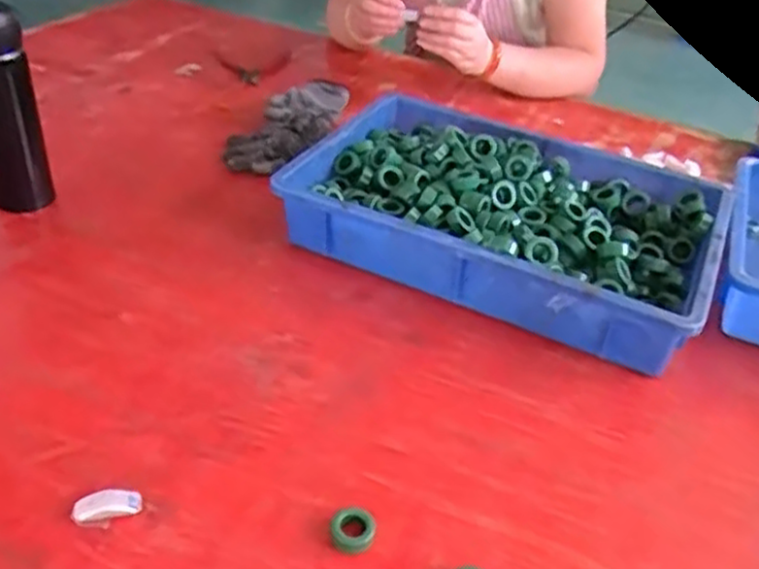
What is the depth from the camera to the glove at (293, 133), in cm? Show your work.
Edge pixels: (226, 167), (344, 85)
Physical size across the view ~ 19.6 cm
Size in the image = sqrt((344 - 226)**2 + (167 - 85)**2) = 144 px
Focal length ~ 740 px
Depth = focal length * physical size / size in the image = 740 * 19.6 / 144 = 100.7 cm
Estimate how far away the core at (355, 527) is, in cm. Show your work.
Edge pixels: (352, 506), (352, 554)
Physical size across the view ~ 3.4 cm
Size in the image = 554 - 506 = 48 px
Depth = focal length * physical size / size in the image = 740 * 3.4 / 48 = 52.4 cm
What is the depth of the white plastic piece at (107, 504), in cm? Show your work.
Edge pixels: (70, 512), (142, 498)
Physical size across the view ~ 5.2 cm
Size in the image = sqrt((142 - 70)**2 + (512 - 498)**2) = 73 px
Depth = focal length * physical size / size in the image = 740 * 5.2 / 73 = 52.7 cm
